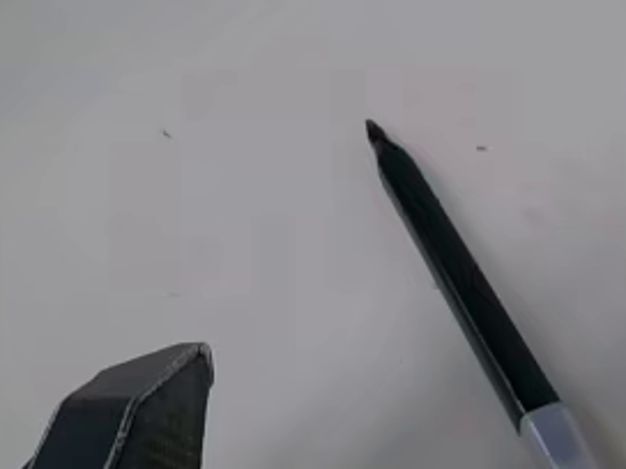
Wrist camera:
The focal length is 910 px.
The difference in camera distance, the surface at x=357, y=122 minus the surface at x=546, y=263, is 0.048 m.
The difference in camera distance, the surface at x=546, y=270 minus the surface at x=162, y=364, is 0.132 m.
The difference in camera distance, the surface at x=424, y=378 minus the surface at x=164, y=403, is 0.119 m.
The estimated depth of the surface at x=567, y=405 from the camera is 0.189 m.
From the surface at x=546, y=270 to the surface at x=546, y=263 it is 0.002 m.
